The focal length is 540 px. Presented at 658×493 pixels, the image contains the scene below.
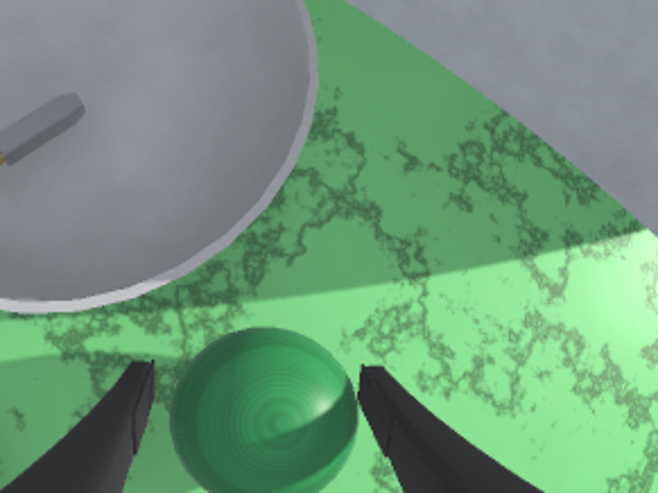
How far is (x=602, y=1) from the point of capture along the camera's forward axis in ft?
1.313

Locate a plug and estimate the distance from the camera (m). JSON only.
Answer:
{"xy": [28, 134], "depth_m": 0.169}

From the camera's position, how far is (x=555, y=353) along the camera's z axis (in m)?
0.224

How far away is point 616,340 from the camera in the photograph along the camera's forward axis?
0.235 m

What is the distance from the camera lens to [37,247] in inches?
6.56

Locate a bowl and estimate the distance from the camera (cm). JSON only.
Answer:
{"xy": [100, 26], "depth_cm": 20.1}

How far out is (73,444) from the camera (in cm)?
9.5

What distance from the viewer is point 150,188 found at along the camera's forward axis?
0.625ft

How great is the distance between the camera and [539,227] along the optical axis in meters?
0.239

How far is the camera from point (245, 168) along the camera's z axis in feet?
0.589

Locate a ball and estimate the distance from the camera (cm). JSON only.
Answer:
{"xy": [263, 417], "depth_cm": 13.2}
